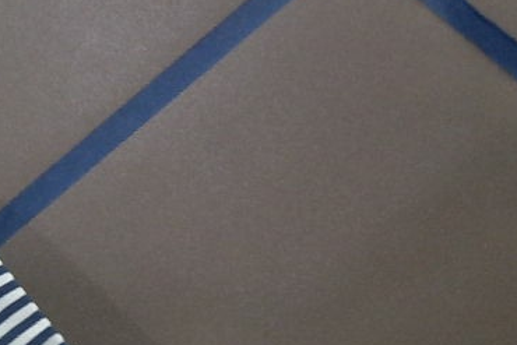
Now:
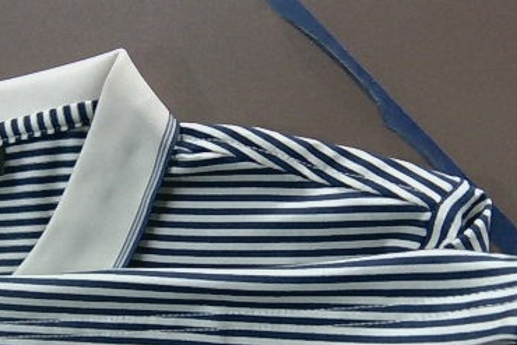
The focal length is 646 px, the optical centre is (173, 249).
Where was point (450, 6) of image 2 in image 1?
out of view
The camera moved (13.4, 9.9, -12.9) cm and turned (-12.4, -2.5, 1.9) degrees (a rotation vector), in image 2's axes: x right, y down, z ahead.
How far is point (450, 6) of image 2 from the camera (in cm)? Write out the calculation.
In image 1: out of view, so can't triangulate
Depth by eye ≈ 26.1 cm
